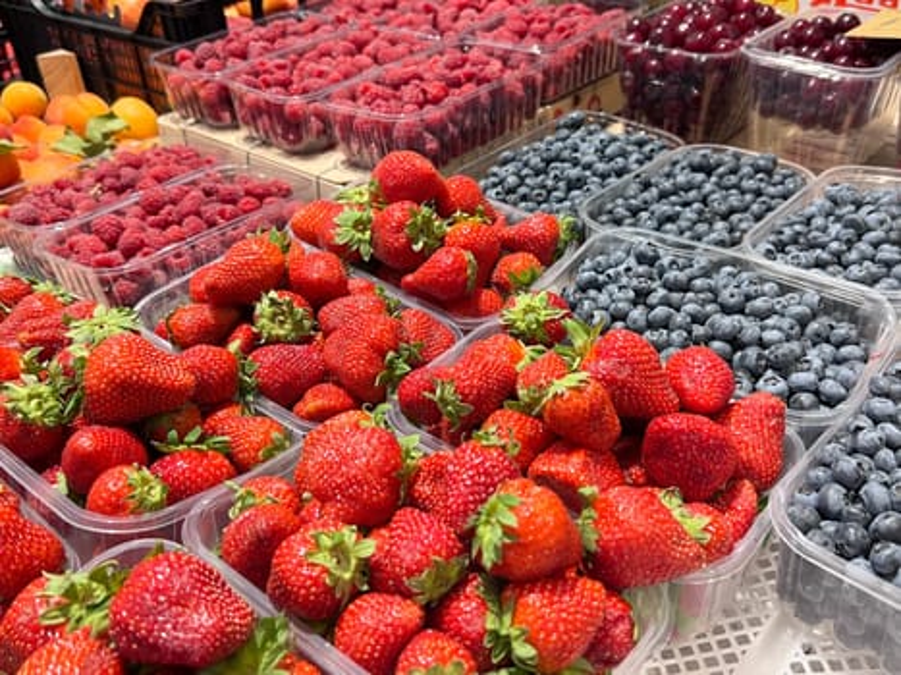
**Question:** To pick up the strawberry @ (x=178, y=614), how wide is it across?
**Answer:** 4.1 cm.

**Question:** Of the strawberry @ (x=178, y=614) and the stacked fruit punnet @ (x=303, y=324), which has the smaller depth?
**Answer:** The strawberry.

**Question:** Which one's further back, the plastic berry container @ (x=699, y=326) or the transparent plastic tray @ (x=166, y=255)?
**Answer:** The transparent plastic tray.

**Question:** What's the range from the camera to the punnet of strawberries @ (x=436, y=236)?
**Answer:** 66.6 cm.

